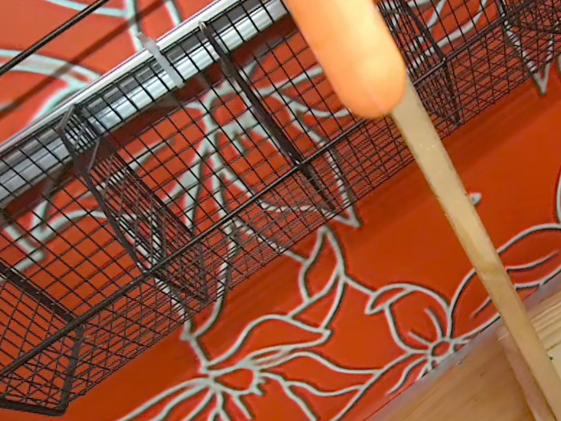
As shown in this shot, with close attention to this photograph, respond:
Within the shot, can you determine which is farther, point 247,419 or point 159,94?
point 247,419

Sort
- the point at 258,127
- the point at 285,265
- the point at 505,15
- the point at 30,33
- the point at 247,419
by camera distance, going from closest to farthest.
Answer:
the point at 505,15
the point at 30,33
the point at 258,127
the point at 285,265
the point at 247,419

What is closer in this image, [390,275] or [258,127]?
[258,127]

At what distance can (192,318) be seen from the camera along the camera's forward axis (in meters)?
0.55

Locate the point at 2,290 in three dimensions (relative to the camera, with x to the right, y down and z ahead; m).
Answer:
(-0.202, 0.063, 0.496)

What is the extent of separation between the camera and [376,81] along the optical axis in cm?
10.1

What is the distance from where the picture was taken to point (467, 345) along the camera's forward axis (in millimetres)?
589

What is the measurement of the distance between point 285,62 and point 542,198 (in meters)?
0.30

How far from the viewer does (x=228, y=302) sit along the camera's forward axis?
0.55 meters

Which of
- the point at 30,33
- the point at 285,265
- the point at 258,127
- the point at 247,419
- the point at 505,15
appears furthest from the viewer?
the point at 247,419

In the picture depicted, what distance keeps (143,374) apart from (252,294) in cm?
12.4

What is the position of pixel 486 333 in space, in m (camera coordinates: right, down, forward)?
(0.237, 0.133, 0.580)

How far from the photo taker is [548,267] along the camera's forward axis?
0.57 meters

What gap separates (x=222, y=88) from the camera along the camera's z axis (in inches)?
19.14

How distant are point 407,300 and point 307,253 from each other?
12.3cm

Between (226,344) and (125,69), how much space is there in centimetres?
25.1

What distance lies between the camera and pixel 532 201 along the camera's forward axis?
54.6 centimetres

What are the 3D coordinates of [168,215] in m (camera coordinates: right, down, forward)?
(-0.087, 0.007, 0.508)

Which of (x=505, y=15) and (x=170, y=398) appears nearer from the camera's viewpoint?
(x=505, y=15)

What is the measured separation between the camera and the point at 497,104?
1.680ft

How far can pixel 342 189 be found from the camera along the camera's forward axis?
1.709ft

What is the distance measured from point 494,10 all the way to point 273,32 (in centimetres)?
19.7

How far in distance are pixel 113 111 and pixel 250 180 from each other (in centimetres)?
11.5
